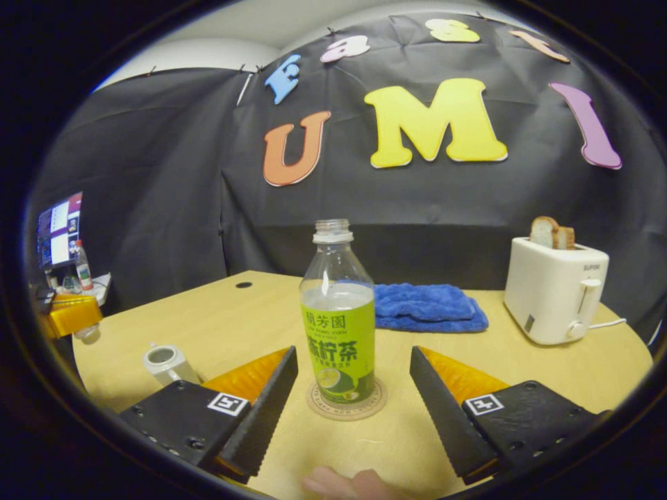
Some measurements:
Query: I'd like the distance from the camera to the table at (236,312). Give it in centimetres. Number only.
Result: 44
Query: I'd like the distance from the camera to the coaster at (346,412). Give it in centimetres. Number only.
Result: 17
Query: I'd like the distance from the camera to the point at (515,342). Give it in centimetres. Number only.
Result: 23
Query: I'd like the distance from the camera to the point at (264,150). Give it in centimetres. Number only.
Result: 86
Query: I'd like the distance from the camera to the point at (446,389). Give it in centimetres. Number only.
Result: 8
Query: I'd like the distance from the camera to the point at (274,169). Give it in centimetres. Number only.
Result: 83
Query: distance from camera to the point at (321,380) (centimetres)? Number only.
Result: 17
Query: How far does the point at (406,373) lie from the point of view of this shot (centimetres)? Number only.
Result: 23
